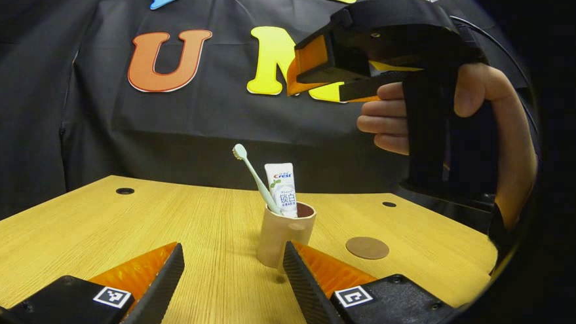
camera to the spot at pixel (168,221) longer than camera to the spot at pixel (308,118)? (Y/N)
N
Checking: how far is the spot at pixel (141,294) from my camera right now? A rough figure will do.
about 6cm
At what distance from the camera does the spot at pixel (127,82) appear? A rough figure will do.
about 48cm
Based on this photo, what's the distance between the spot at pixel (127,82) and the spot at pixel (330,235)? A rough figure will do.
about 75cm
